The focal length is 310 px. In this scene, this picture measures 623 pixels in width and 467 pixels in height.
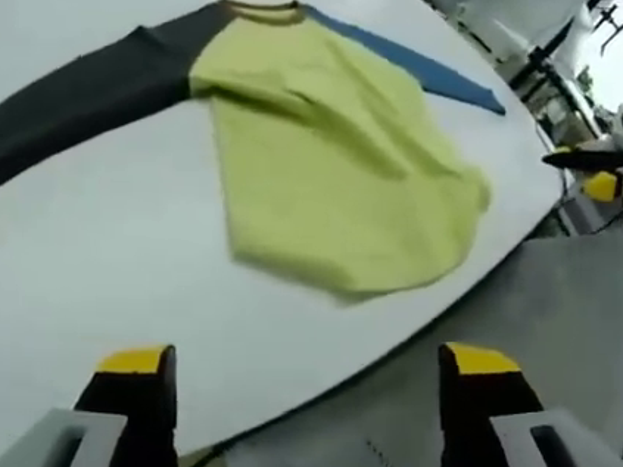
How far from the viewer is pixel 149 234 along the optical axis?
0.188m

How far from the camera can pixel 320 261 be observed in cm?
22.0

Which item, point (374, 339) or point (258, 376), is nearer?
point (258, 376)

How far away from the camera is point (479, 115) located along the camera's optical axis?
47.0 cm

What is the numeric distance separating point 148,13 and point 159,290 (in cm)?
35.2

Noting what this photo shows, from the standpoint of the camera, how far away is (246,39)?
1.028ft

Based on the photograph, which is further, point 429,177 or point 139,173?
point 429,177

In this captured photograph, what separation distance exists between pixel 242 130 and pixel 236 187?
6.0 centimetres

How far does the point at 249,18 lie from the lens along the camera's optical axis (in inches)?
13.36

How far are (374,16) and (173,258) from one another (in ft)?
1.960

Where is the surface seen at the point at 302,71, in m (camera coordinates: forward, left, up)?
(0.310, 0.009, 0.177)

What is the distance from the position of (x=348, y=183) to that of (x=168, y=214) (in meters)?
0.148

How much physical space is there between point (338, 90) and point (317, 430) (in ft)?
1.039

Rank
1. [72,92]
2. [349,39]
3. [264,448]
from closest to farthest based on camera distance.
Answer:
[264,448] → [72,92] → [349,39]

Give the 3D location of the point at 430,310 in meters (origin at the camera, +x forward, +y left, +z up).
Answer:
(0.247, -0.101, -0.066)

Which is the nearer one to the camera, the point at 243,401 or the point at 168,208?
the point at 243,401

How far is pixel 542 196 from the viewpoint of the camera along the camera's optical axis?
0.448 m

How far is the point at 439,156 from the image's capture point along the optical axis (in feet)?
1.043

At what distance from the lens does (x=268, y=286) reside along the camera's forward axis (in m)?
0.205

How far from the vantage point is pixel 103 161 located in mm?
194

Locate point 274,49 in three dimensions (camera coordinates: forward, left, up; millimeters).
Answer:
(322, 43, 217)

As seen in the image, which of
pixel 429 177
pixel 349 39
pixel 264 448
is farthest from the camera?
pixel 349 39

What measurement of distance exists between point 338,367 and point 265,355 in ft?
0.164
